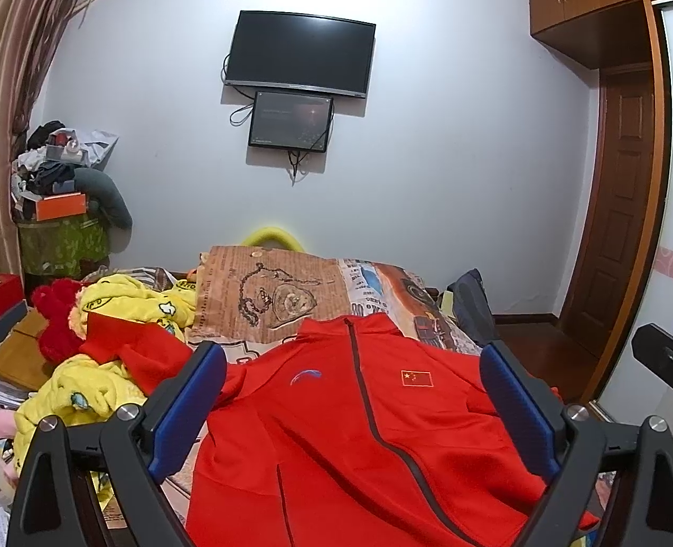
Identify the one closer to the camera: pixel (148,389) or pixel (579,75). Pixel (148,389)
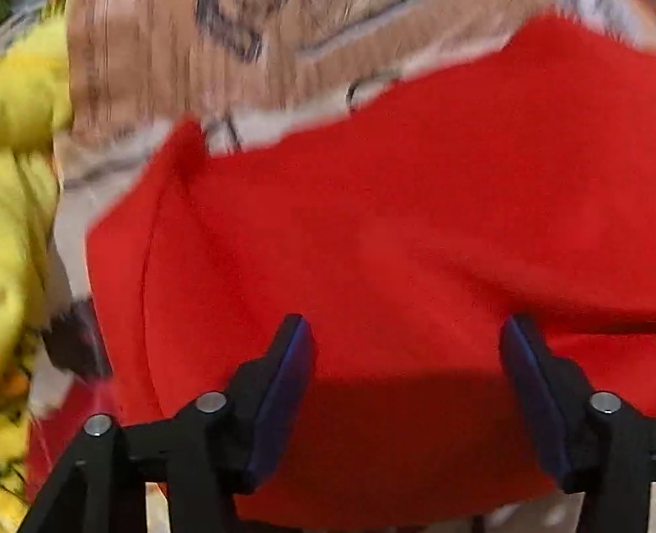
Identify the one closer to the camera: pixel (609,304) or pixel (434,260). Pixel (609,304)
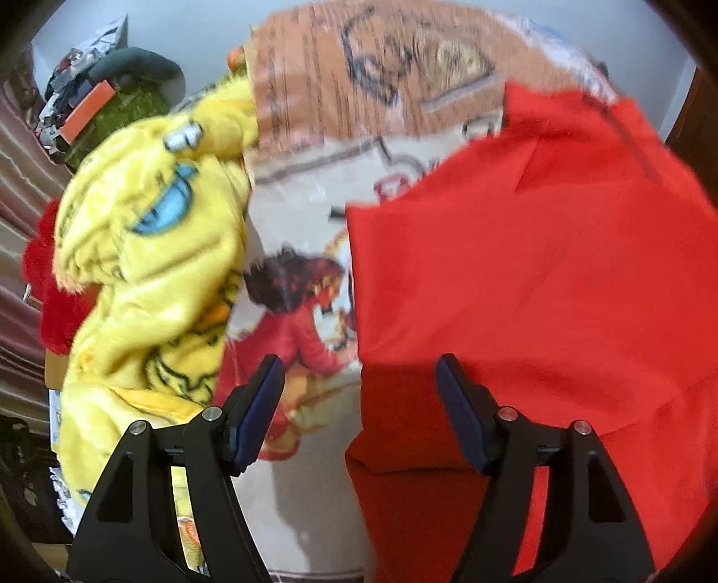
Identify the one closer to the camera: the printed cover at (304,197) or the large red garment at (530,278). The large red garment
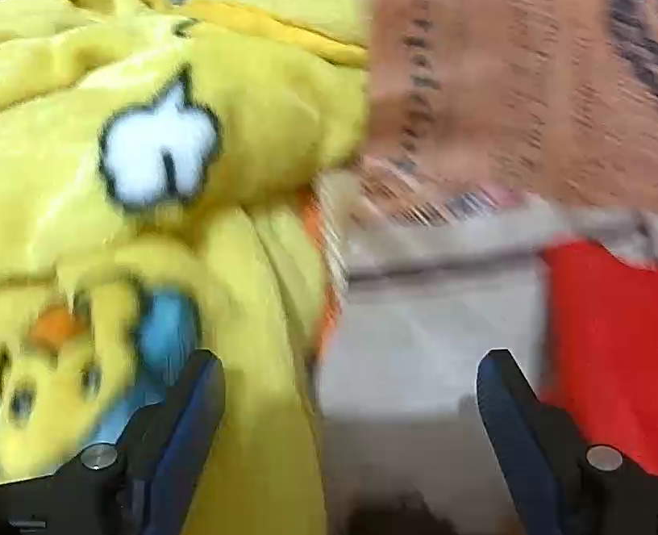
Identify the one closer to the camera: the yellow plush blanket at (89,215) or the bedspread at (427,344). The yellow plush blanket
